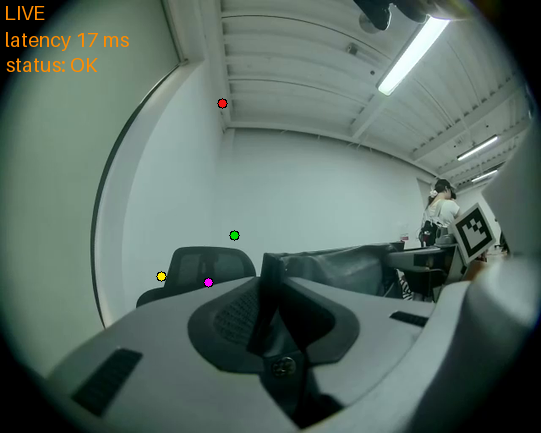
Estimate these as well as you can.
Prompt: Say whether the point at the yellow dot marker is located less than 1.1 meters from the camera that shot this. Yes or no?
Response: Yes.

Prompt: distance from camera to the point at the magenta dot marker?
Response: I'd say 0.44 meters.

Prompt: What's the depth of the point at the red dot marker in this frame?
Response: It's about 1.23 meters away.

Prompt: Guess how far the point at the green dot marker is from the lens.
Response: Close to 1.44 meters.

